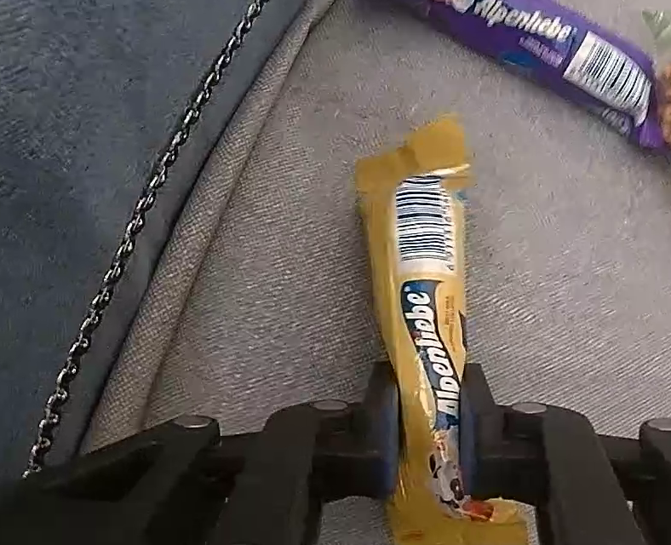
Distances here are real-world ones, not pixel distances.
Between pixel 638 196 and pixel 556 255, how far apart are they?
4.0 cm

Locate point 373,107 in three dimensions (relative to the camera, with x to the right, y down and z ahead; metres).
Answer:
(0.012, -0.053, 0.202)

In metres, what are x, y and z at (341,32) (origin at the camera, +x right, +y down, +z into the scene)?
(0.000, -0.082, 0.209)

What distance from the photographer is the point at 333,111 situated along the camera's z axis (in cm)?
20.1

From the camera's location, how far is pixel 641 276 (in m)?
0.193

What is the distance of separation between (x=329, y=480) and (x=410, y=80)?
0.486 ft

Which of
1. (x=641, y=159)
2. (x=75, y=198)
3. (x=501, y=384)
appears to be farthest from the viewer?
(x=641, y=159)

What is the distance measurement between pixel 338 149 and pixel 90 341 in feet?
0.326

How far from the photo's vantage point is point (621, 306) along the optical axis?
18.9 centimetres

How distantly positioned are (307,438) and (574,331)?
0.122 metres

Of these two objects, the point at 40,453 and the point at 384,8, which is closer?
the point at 40,453

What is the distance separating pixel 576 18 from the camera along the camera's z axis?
19.0cm

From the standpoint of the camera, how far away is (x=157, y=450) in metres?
0.090

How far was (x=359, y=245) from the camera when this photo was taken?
19.0 cm

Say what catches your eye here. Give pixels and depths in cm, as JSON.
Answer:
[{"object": "yellow candy stick", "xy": [432, 329], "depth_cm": 13.6}]

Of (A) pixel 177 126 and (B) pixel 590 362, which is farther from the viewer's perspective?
(B) pixel 590 362

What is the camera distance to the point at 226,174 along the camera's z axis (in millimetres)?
187

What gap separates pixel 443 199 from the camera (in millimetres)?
148
